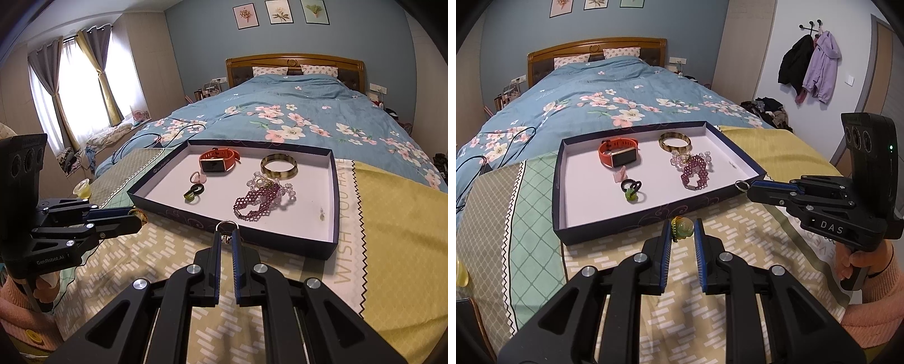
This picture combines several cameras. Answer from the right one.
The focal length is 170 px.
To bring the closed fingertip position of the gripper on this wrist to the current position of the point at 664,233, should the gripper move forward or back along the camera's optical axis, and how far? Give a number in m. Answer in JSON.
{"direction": "back", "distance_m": 0.027}

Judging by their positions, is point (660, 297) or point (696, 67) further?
point (696, 67)

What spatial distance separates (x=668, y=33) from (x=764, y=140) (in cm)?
227.5

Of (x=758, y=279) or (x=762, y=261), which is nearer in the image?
(x=758, y=279)

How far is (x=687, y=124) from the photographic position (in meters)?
0.35

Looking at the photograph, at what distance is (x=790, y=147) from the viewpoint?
1.409 feet

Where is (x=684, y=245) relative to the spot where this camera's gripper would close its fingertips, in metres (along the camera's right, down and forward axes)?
(0.003, 0.037, 0.051)

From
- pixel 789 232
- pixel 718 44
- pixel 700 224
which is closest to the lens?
pixel 700 224

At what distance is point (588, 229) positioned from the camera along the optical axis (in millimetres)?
148

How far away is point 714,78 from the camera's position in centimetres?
238.1

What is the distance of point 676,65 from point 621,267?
2.62 m

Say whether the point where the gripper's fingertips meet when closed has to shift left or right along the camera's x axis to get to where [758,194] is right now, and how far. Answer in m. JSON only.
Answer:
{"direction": "right", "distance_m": 0.079}

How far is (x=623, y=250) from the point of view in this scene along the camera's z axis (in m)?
0.16

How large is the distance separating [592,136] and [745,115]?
823mm

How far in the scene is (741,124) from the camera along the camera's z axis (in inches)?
28.23

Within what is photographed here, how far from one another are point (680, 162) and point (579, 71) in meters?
1.81

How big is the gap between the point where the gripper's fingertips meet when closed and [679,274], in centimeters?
6.5

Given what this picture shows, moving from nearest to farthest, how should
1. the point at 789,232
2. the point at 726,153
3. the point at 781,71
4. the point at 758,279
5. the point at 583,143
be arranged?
the point at 758,279
the point at 789,232
the point at 583,143
the point at 726,153
the point at 781,71

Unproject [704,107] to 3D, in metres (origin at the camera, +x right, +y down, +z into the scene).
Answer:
(0.114, -0.371, 0.823)

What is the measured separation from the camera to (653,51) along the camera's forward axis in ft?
5.63

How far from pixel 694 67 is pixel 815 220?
2711 mm

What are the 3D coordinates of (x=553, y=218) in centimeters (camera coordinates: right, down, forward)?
(-13.1, 3.9, 13.6)

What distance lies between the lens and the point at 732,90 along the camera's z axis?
213.0 cm

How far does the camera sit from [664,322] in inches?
4.52

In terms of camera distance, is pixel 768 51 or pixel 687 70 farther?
pixel 687 70

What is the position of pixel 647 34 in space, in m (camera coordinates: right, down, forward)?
(-0.442, -1.875, 1.598)

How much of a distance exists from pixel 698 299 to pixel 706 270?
95 millimetres
